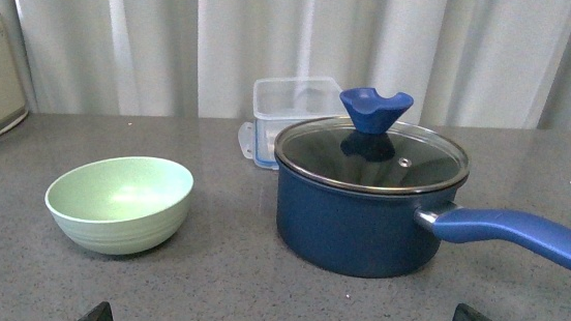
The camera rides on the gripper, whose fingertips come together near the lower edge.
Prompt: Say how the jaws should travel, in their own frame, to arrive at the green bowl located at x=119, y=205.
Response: Left 13.4 cm, down 13.0 cm and forward 30.2 cm.

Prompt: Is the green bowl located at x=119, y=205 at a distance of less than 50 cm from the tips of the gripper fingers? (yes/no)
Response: Yes.

